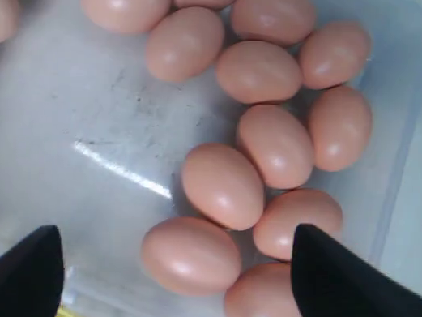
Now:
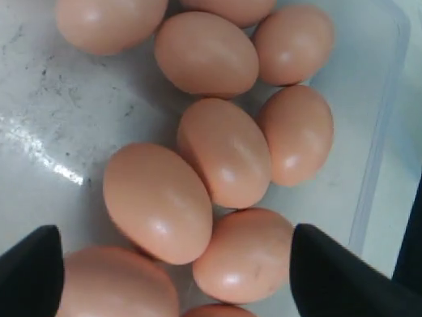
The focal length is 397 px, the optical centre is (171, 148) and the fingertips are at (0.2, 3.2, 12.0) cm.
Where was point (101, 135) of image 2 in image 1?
[180, 141]
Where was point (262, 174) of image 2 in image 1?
[305, 161]
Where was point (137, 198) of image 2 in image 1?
[205, 181]
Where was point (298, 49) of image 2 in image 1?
[336, 58]
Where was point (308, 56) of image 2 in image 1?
[345, 63]
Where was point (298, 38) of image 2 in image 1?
[336, 50]
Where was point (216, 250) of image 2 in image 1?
[270, 220]
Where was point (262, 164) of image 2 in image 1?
[305, 153]
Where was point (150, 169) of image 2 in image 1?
[213, 160]
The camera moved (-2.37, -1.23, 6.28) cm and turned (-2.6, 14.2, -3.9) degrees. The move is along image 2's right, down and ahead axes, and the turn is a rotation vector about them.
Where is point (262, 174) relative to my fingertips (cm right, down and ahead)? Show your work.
Match in image 1: (305, 161)
Lens distortion: small
With the camera's turn undone = (305, 161) rotated by (2.6, -14.2, 3.9) degrees = (201, 148)
Disparity in x = 201 - 262 = -61 px
Pixels from centre = 201 - 171 = 30 px
Depth = (focal length * move right - pixels from centre * move ahead) / disparity = (397 * (-2.37) - 30 * 6.28) / (-61) = (-940.89 - 188.4) / (-61) = -1129.29 / (-61) = 18.5 cm
Right of the camera = (x - centre x) * depth / focal length = (262 - 171) * 18.5 / 397 = 4.2 cm
Down from the camera = (y - centre y) * depth / focal length = (174 - 148) * 18.5 / 397 = 1.2 cm
From the fingertips = (right, down, depth) - fingertips = (4.2, 1.2, 18.5) - (0.2, 3.2, 12.0) = (4.0, -2.0, 6.5) cm
If I closed now, would that point be between the fingertips? no
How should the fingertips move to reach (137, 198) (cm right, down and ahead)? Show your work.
Match in image 1: (205, 181)
Lens distortion: small
With the camera's turn undone = (205, 181) rotated by (2.6, -14.2, 3.9) degrees = (104, 162)
Disparity in y = 162 - 198 = -36 px
Pixels from centre = 162 - 148 = 14 px
Depth = (focal length * move down - pixels from centre * move ahead) / disparity = (397 * (-1.23) - 14 * 6.28) / (-36) = (-488.31 - 87.92) / (-36) = -576.23 / (-36) = 16.0 cm
Right of the camera = (x - centre x) * depth / focal length = (137 - 171) * 16.0 / 397 = -1.4 cm
Down from the camera = (y - centre y) * depth / focal length = (198 - 148) * 16.0 / 397 = 2.0 cm
From the fingertips = (right, down, depth) - fingertips = (-1.4, 2.0, 16.0) - (0.2, 3.2, 12.0) = (-1.6, -1.2, 4.0) cm
If I closed now, would that point be between the fingertips? no
